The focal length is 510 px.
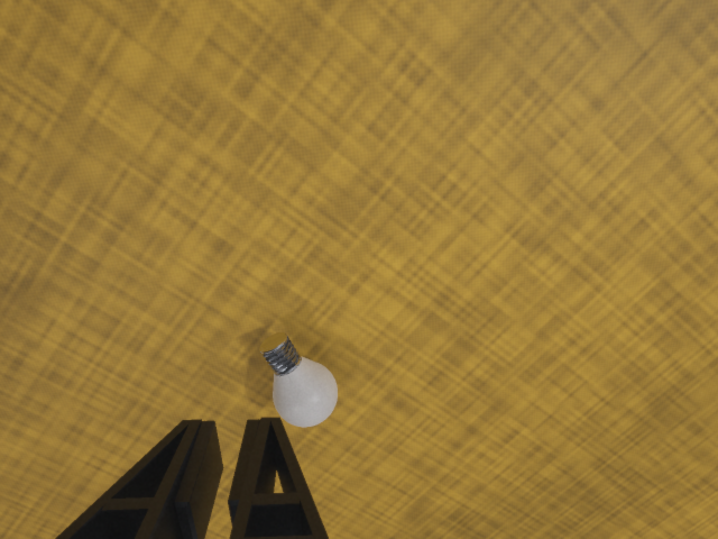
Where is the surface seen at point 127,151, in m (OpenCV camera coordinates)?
(-0.078, -0.040, 0.171)

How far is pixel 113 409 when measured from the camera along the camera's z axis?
216 millimetres

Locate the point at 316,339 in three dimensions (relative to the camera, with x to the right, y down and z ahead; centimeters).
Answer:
(-1.7, 2.9, 20.8)

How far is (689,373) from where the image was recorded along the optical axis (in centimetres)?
22.8

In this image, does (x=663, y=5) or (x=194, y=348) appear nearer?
(x=663, y=5)

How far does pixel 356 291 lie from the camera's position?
0.654ft

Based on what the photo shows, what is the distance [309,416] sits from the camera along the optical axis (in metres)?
0.192

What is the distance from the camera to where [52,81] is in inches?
6.32

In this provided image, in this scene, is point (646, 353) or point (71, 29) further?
point (646, 353)

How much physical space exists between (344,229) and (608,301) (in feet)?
0.370

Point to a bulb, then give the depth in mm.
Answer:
(298, 383), 191 mm

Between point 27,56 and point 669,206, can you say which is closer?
point 27,56

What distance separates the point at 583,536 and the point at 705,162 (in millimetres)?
199

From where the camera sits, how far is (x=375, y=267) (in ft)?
0.642

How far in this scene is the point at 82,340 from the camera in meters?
0.201

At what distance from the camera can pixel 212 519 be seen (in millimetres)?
248

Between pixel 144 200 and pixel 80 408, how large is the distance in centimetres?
9.9

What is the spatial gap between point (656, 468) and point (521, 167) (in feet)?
0.579
